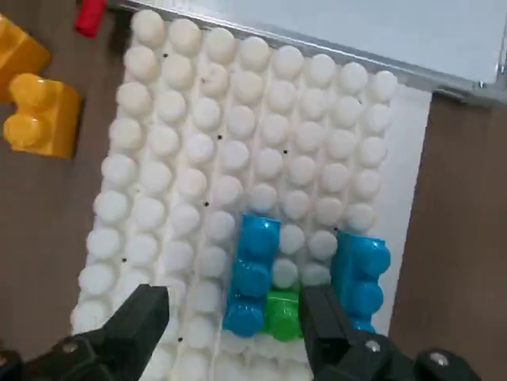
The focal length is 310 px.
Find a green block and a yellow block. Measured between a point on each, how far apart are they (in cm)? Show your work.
Green block: at (282, 325), depth ≈ 23.6 cm
Yellow block: at (43, 126), depth ≈ 24.2 cm
Gap across the image ≈ 24.5 cm
Depth gap = 24.2 − 23.6 = 0.6 cm
Straight-line distance = √(gap across the image² + depth gap²) = √(24.5² + 0.6²) = 24.5 cm
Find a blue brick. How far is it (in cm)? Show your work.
Location: (361, 259)
Edges: (331, 276), (378, 285)
Apparent size = √((378 − 331)² + (285 − 276)²) = 48 px
True size ≈ 4.2 cm
Distance = focal length × true size ÷ apparent size = 310 × 4.2 ÷ 48 = 27.1 cm
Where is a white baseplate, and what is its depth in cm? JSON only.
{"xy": [230, 127], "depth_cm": 26.9}
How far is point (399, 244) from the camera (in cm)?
31.0
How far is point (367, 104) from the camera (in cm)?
28.9
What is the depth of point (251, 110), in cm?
27.4
